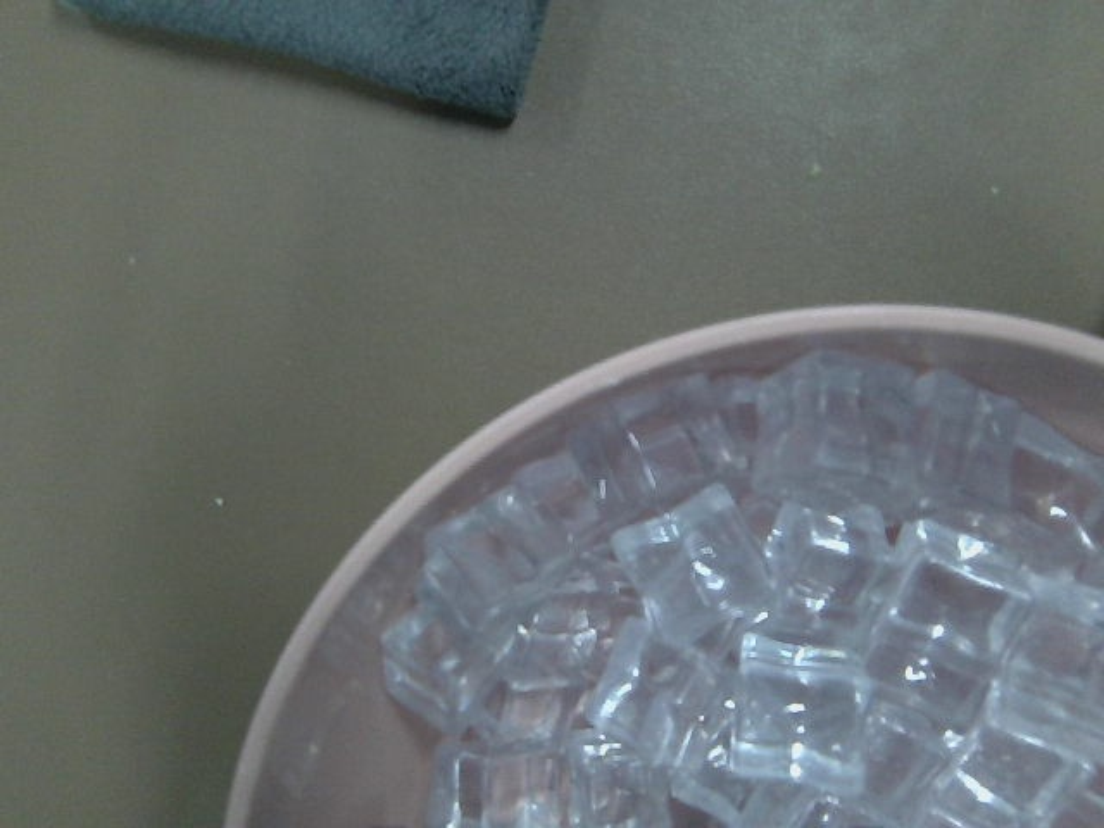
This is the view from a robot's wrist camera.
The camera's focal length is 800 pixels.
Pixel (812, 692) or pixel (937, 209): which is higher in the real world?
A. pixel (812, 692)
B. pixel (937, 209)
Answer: A. pixel (812, 692)
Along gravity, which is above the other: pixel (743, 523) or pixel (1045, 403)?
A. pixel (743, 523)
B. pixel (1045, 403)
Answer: B. pixel (1045, 403)
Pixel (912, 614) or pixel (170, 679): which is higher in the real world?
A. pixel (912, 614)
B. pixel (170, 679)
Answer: A. pixel (912, 614)
